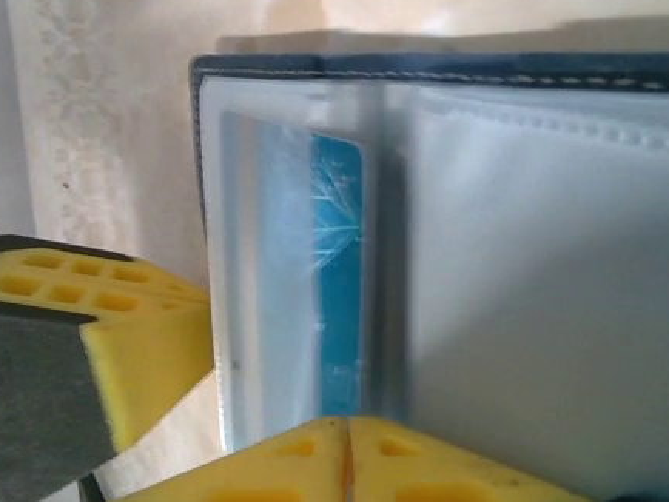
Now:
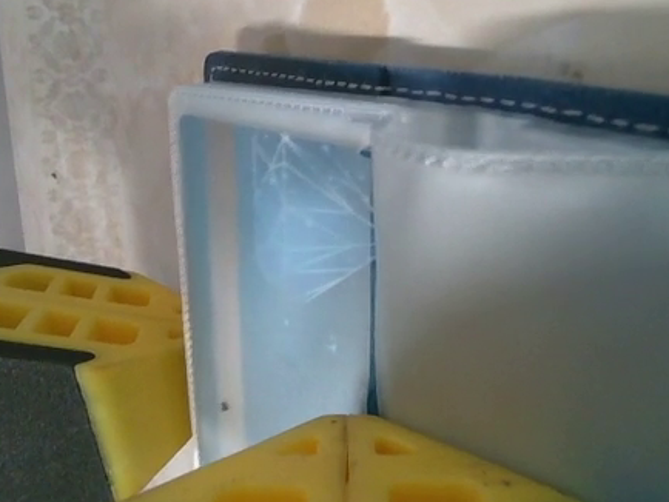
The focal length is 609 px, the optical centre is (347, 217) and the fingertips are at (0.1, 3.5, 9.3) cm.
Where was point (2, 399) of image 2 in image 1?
[18, 354]
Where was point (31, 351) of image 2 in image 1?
[43, 314]
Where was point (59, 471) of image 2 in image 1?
[66, 421]
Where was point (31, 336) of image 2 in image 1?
[44, 302]
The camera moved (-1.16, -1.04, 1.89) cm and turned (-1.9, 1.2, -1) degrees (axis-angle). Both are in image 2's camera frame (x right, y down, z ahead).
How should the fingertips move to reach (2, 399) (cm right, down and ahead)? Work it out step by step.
In image 1: (18, 354)
Lens distortion: small
Corrected for the turn = (18, 354) rotated by (1.9, -1.2, 1) degrees = (1, 329)
Shift in y = 329 − 399 = -70 px
Pixels from centre = 329 − 217 = 112 px
Depth = (focal length × move down − pixels from centre × move ahead) / shift = (609 × (-1.04) − 112 × 1.89) / (-70) = (-633.36 − 211.68) / (-70) = -845.04 / (-70) = 12.1 cm
Right of the camera = (x − centre x) × depth / focal length = (2 − 347) × 12.1 / 609 = -6.9 cm
Down from the camera = (y − centre y) × depth / focal length = (399 − 217) × 12.1 / 609 = 3.6 cm
From the fingertips = (right, down, depth) − fingertips = (-6.9, 3.6, 12.1) − (0.1, 3.5, 9.3) = (-7.0, 0.1, 2.8) cm
Between the fingers? no
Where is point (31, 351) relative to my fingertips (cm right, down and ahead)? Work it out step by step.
In image 1: (43, 314)
Lens distortion: small
Corrected for the turn = (43, 314) rotated by (1.9, -1.2, 1) degrees = (27, 289)
Shift in y = 289 − 351 = -62 px
Pixels from centre = 289 − 217 = 72 px
Depth = (focal length × move down − pixels from centre × move ahead) / shift = (609 × (-1.04) − 72 × 1.89) / (-62) = (-633.36 − 136.08) / (-62) = -769.44 / (-62) = 12.4 cm
Right of the camera = (x − centre x) × depth / focal length = (31 − 347) × 12.4 / 609 = -6.4 cm
Down from the camera = (y − centre y) × depth / focal length = (351 − 217) × 12.4 / 609 = 2.7 cm
From the fingertips = (right, down, depth) − fingertips = (-6.4, 2.7, 12.4) − (0.1, 3.5, 9.3) = (-6.5, -0.8, 3.1) cm
Between the fingers? no
